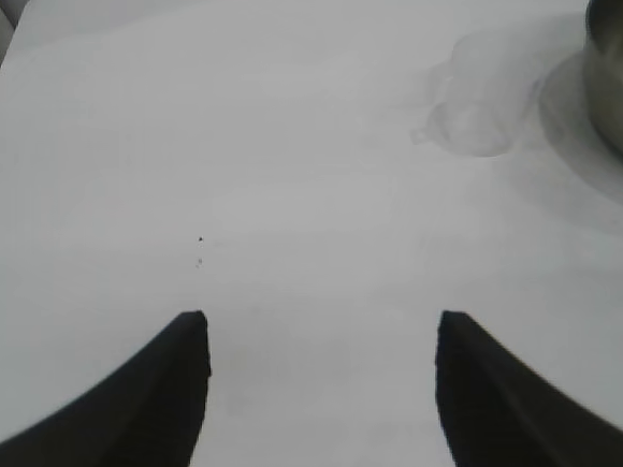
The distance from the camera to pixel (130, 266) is 40.2cm.
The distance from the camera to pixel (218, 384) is 35.0cm.
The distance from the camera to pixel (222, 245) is 40.8cm.
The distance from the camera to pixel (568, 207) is 41.6cm.
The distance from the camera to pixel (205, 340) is 12.2cm.
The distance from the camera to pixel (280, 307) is 37.8cm.
